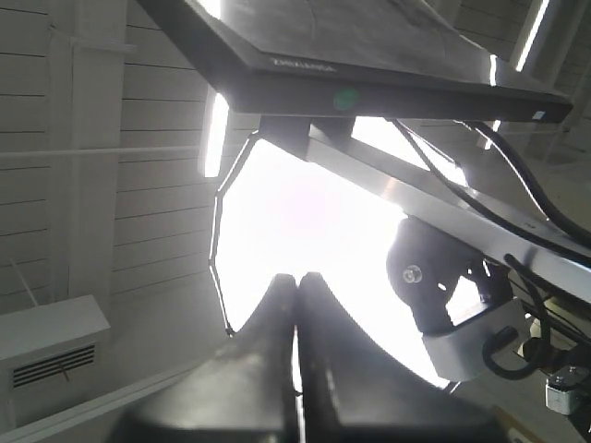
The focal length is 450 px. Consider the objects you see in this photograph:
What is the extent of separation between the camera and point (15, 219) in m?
2.81

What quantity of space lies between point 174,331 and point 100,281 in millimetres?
702

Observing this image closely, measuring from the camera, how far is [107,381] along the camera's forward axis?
308.0 centimetres

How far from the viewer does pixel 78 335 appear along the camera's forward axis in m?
2.92

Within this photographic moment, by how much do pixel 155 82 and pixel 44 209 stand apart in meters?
1.06

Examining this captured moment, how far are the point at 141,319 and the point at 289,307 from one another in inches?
149.68

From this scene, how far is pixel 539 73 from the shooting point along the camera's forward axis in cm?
461.4

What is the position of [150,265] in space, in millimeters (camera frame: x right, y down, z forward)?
(-1156, 517, 3667)

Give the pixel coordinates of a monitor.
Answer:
(352, 56)

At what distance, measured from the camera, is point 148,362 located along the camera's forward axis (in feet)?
10.71

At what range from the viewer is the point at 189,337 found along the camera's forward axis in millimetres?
3532

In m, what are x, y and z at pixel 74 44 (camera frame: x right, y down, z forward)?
(-1.106, -0.788, 2.314)

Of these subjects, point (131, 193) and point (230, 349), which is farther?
point (131, 193)

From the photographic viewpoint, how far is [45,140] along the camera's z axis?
2.70 m

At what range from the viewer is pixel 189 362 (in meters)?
3.34

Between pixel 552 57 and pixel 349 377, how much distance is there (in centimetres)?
530.1

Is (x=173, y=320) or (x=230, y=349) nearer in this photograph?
(x=230, y=349)
